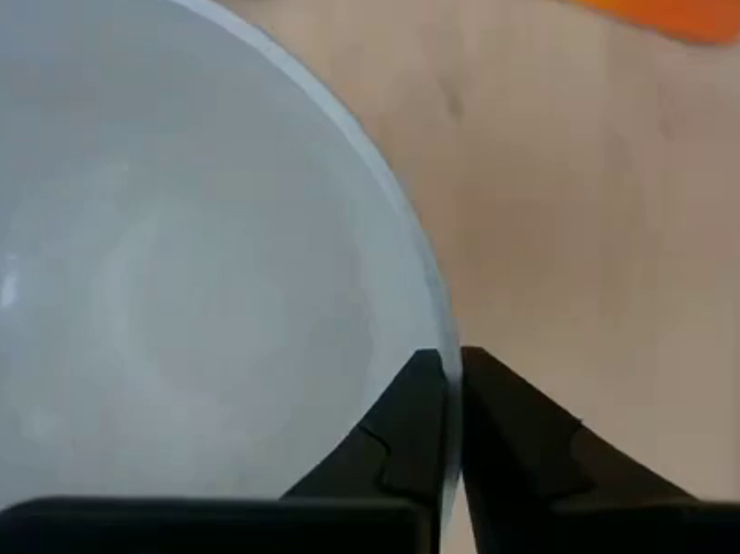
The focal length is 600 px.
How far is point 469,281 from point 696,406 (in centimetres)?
8.9

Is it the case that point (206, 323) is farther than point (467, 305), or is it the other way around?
point (467, 305)

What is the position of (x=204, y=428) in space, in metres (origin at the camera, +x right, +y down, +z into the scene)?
(-0.044, 0.040, 0.159)

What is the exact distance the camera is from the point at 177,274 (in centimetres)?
15.4

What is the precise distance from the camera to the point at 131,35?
4.37 inches

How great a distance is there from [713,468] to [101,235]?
0.693 feet

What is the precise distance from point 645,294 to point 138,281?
0.161m

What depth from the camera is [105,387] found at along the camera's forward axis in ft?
0.522

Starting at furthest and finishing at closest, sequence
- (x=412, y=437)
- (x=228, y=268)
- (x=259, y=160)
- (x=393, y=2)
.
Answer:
(x=393, y=2) → (x=228, y=268) → (x=259, y=160) → (x=412, y=437)

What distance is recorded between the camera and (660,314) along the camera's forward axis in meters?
0.202

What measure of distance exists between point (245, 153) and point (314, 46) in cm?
9.5

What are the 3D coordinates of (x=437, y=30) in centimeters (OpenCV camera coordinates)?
(2.3, -8.4, 20.1)

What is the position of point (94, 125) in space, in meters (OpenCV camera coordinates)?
(-0.063, -0.034, 0.134)

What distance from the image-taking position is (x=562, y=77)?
0.645 ft

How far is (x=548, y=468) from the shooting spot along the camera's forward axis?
0.063 meters

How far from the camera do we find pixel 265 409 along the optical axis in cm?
15.4

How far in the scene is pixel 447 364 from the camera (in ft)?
0.305

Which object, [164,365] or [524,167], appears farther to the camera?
[524,167]

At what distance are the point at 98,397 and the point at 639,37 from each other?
0.647ft

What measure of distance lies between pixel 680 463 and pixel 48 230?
0.214 m

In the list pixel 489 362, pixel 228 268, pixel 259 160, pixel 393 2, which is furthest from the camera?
pixel 393 2

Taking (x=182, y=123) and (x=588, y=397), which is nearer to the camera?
(x=182, y=123)

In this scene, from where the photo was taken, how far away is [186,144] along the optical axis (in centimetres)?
13.4
